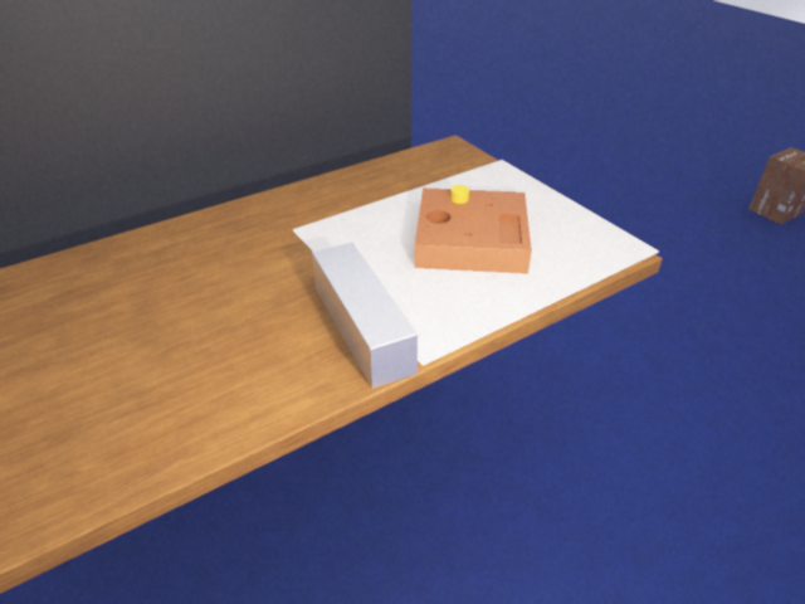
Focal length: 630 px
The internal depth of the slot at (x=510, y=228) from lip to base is 9 mm.
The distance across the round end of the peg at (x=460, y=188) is 29 mm.
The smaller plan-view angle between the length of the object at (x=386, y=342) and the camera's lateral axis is 65°.
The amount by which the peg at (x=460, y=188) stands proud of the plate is 18 mm.
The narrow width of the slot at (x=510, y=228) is 32 mm.
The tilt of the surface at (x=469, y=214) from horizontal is 0°.
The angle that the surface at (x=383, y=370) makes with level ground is 90°.
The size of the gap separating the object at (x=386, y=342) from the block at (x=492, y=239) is 90 mm.
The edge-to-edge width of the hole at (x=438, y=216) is 39 mm.
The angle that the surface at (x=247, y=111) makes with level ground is 90°.
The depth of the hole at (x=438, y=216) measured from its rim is 19 mm.
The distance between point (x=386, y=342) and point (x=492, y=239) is 288 mm.
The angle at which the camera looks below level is 39°.
